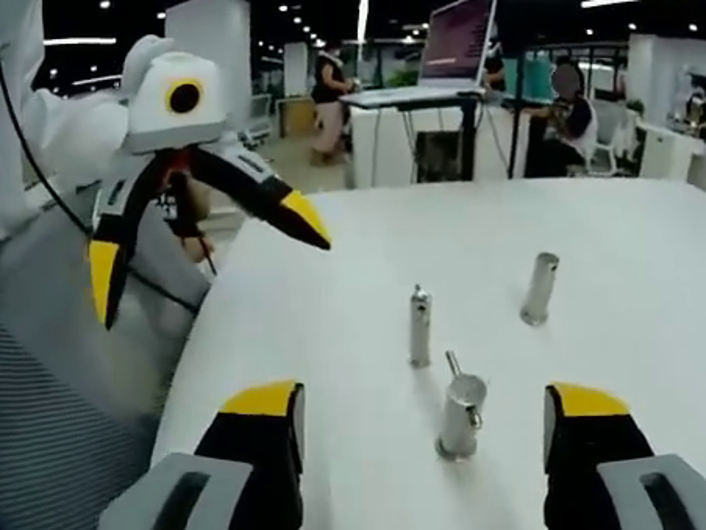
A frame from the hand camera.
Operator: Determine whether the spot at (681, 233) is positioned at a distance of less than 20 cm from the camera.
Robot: no
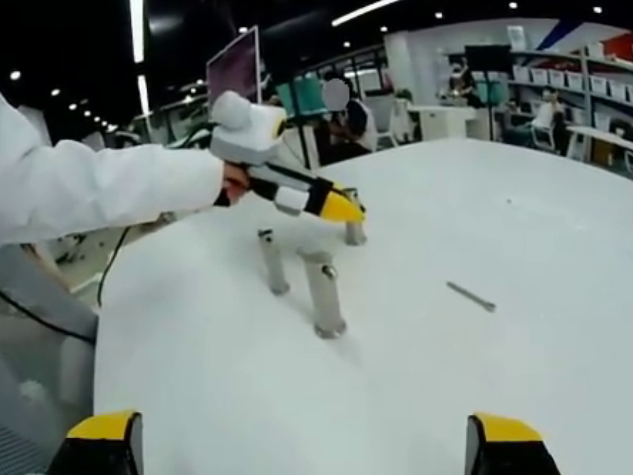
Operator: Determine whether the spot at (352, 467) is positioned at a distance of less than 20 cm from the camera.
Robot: yes
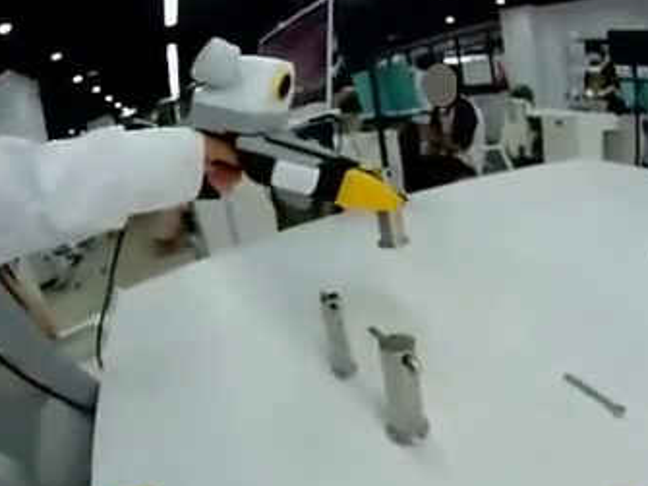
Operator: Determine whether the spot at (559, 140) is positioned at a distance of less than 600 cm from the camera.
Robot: yes
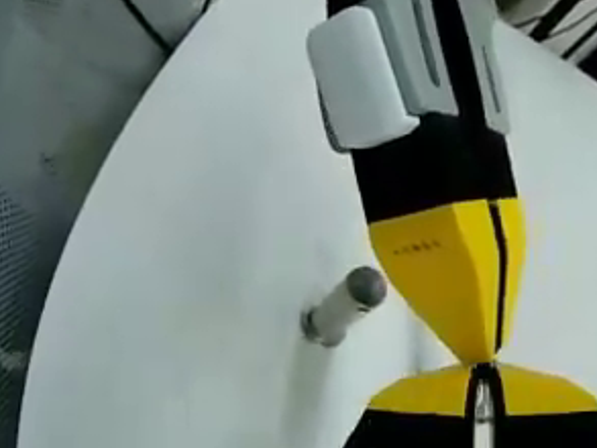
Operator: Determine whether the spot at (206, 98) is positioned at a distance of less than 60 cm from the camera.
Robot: yes
